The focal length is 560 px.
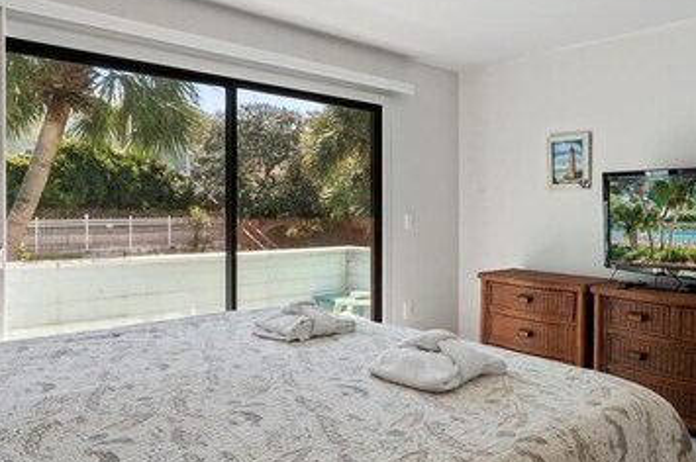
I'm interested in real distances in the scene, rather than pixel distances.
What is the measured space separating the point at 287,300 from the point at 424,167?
159cm

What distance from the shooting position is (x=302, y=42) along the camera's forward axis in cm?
376

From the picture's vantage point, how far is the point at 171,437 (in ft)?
4.29

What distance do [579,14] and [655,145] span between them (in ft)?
3.28

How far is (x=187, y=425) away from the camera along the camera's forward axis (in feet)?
4.51

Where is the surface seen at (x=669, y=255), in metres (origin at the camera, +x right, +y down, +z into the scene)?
(1.89, 0.14, 3.17)

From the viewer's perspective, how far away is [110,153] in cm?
319

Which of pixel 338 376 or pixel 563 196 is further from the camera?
pixel 563 196

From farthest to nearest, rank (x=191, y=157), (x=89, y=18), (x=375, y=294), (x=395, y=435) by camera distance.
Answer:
1. (x=375, y=294)
2. (x=191, y=157)
3. (x=89, y=18)
4. (x=395, y=435)

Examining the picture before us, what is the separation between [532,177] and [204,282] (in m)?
2.52

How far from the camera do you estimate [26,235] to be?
2965 mm

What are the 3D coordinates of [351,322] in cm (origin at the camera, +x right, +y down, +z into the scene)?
(2, 39, 244)

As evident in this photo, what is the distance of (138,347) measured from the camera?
84.0 inches

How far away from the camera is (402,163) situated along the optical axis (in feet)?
14.5

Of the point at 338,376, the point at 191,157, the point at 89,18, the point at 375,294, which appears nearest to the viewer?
the point at 338,376

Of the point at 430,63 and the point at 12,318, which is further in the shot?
the point at 430,63

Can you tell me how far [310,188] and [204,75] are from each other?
1057 mm

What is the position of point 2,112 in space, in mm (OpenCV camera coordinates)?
(-1572, -544, 2712)

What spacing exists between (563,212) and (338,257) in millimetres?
1705

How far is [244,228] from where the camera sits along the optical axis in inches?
146

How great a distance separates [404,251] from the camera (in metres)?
4.46

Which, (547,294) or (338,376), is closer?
(338,376)

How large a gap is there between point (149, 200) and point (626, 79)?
3.18 m
